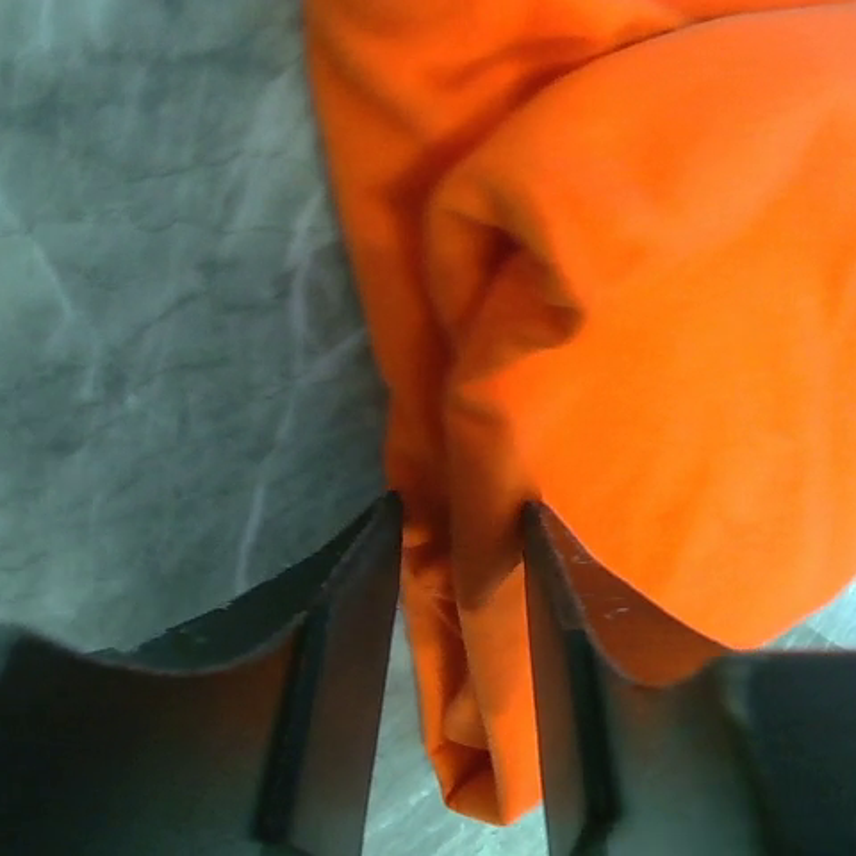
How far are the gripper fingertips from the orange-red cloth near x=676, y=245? 2.8 inches
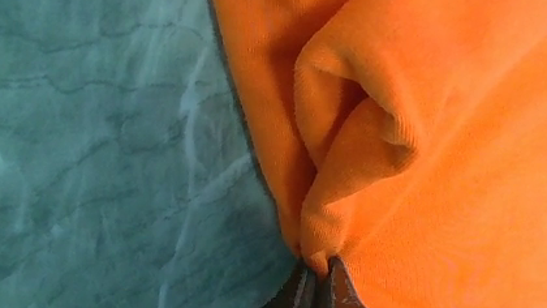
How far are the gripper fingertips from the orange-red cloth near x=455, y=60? 2.8 inches
